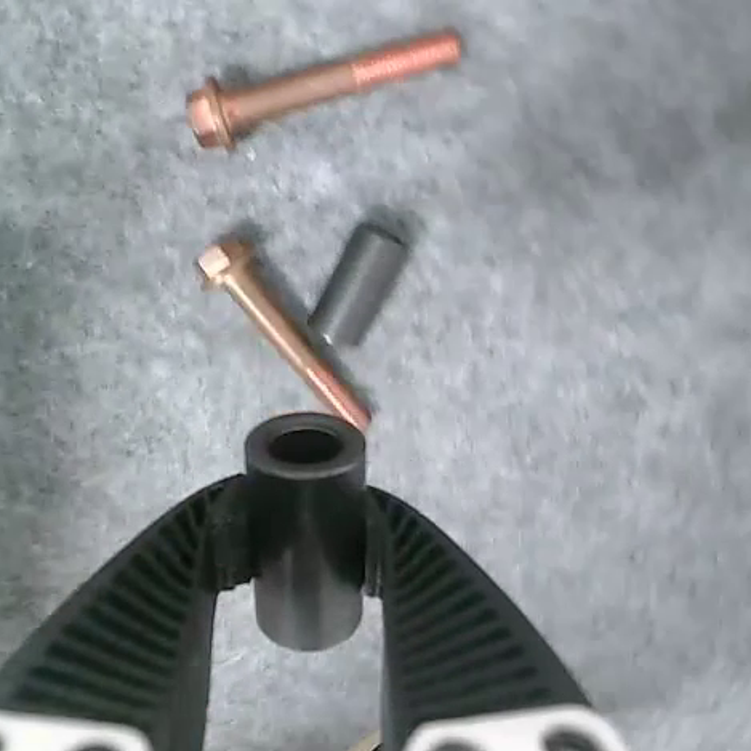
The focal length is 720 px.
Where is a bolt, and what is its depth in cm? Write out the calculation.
Position in the image: (221, 116)
Endpoints: (188, 120), (432, 70)
Apparent size = sqrt((432 - 188)^2 + (120 - 70)^2) = 249 px
True size ≈ 6.8 cm
Distance from the camera = focal length * true size / apparent size = 720 * 6.8 / 249 = 19.7 cm
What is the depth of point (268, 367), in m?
0.233
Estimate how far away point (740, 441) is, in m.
0.237
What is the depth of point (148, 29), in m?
0.203
